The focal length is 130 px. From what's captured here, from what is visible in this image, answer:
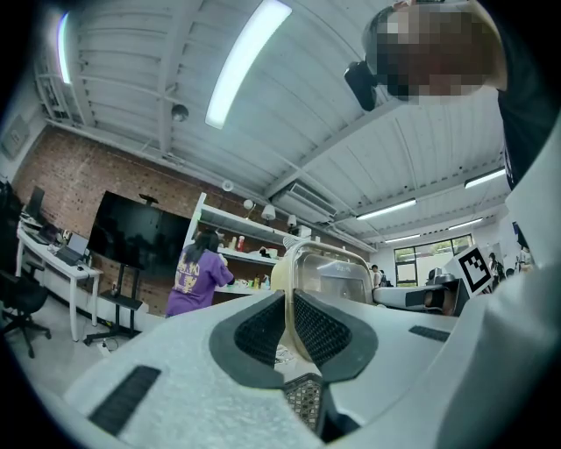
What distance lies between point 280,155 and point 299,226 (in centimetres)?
120.1

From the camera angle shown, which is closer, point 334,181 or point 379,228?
point 334,181

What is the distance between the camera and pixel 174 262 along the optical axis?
1175mm

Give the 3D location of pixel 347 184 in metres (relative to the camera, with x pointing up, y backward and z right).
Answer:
(0.713, -2.183, 1.131)

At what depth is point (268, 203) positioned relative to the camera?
243.5 centimetres

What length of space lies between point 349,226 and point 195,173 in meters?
4.171

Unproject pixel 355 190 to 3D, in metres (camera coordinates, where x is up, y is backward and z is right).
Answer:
(0.640, -2.296, 1.349)

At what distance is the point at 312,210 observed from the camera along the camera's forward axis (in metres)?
2.589

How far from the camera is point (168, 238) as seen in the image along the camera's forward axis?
1175 mm

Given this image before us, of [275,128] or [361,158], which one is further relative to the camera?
[361,158]

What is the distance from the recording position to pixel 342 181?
83.26 inches

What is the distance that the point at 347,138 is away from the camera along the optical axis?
4.041 ft

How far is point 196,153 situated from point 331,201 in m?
2.697

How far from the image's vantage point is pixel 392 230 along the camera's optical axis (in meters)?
3.540

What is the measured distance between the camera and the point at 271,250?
6.379ft

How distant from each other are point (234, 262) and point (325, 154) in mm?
1986

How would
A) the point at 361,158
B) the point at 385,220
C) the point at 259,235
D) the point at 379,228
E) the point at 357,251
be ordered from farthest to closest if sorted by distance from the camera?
the point at 357,251
the point at 379,228
the point at 385,220
the point at 259,235
the point at 361,158
